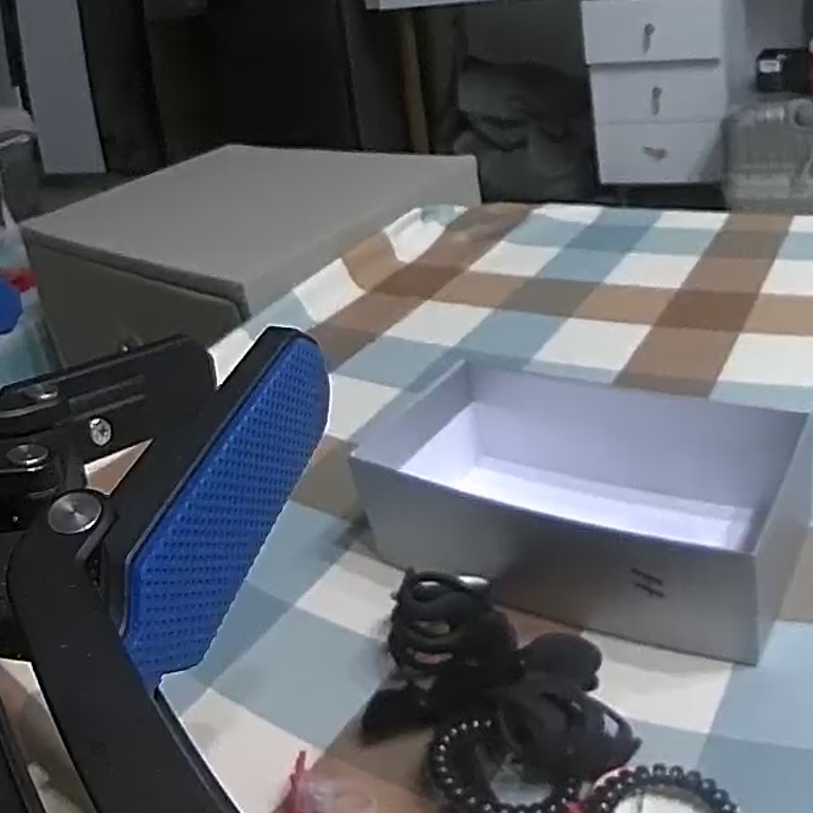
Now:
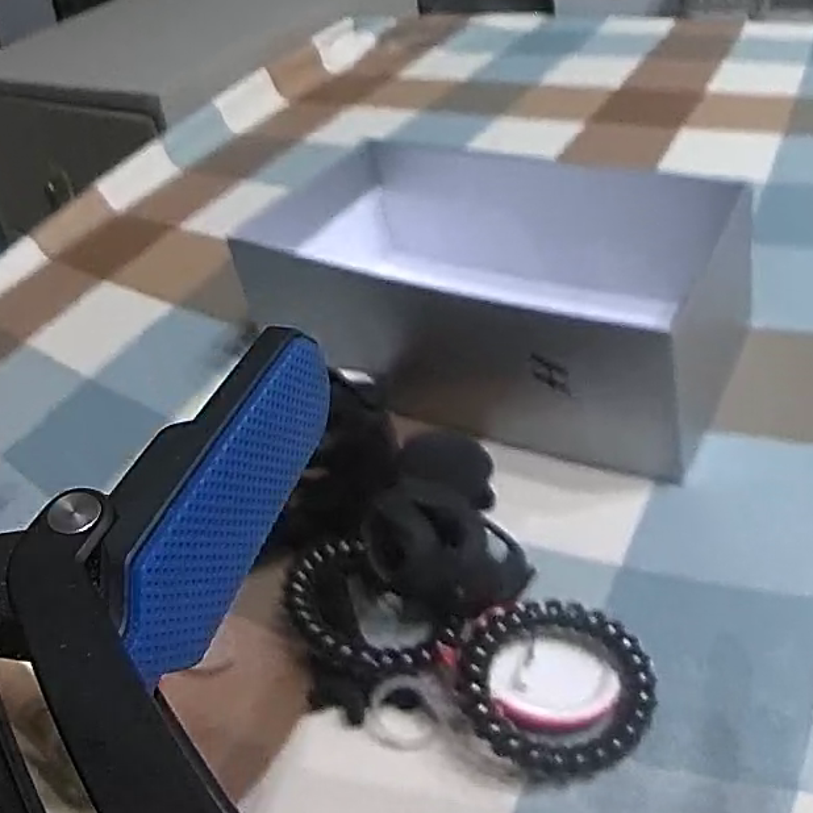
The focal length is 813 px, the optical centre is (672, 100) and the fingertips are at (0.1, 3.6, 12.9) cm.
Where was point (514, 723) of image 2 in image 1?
out of view
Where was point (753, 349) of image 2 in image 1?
[812, 546]
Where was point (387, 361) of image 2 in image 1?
[498, 566]
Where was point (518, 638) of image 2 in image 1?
[631, 794]
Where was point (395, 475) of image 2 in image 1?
[521, 669]
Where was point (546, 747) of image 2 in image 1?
out of view
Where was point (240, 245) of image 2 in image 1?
[358, 463]
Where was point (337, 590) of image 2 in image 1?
[470, 757]
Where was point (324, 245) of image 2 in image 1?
[429, 461]
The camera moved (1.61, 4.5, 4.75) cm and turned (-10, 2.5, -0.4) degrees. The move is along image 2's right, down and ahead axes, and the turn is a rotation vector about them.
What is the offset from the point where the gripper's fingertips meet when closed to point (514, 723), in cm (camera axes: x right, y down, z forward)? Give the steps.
In image 1: out of view, so can't triangulate
Estimated depth ≈ 15.0 cm
Right of the camera ≈ -3.8 cm
Down from the camera ≈ 15.0 cm
Offset = (right, down, depth) - fingertips = (-3.8, 15.0, 15.0) - (0.1, 3.6, 12.9) = (-3.9, 11.4, 2.1) cm
Between the fingers? no
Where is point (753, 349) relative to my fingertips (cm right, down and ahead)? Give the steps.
In image 1: (812, 546)
Lens distortion: too large to triangulate
Estimated depth ≈ 30.8 cm
Right of the camera ≈ 3.2 cm
Down from the camera ≈ 9.8 cm
Offset = (right, down, depth) - fingertips = (3.2, 9.8, 30.8) - (0.1, 3.6, 12.9) = (3.1, 6.2, 17.9) cm
Between the fingers? no
